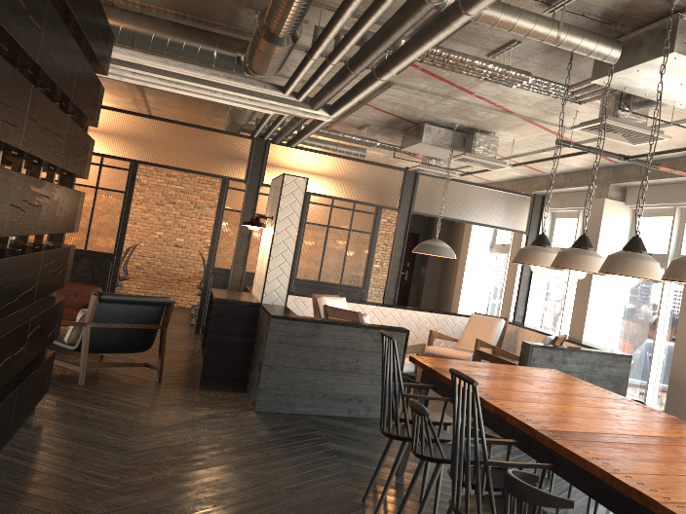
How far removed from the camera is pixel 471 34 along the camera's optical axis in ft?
18.9

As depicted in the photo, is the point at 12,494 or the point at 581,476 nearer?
the point at 581,476

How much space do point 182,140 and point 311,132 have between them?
2.29 metres

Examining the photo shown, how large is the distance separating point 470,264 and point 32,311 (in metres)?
10.8

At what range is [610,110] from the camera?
6038mm

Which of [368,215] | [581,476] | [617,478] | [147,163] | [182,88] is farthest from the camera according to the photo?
[368,215]

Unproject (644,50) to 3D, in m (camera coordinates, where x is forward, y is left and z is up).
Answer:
(4.62, -1.73, 1.26)

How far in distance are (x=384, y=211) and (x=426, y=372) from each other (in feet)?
36.7

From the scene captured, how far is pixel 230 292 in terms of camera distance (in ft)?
31.5

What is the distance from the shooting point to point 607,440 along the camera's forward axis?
11.6 feet

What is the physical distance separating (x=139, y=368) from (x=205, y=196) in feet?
24.4

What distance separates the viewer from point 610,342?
410 inches

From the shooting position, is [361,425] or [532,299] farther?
[532,299]

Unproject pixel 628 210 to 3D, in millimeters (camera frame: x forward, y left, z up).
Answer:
(10346, -3660, 630)

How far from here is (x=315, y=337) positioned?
7567mm

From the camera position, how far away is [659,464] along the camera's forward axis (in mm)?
3108

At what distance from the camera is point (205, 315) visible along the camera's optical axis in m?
12.6

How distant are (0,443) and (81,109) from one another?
203 centimetres

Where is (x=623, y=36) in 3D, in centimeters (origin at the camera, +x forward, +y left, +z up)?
(489, -168, 141)

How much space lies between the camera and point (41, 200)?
198 inches

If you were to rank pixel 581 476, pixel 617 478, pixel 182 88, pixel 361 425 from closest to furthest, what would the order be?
pixel 617 478
pixel 581 476
pixel 361 425
pixel 182 88

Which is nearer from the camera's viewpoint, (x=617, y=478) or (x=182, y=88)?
(x=617, y=478)

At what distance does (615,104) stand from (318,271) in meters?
7.39
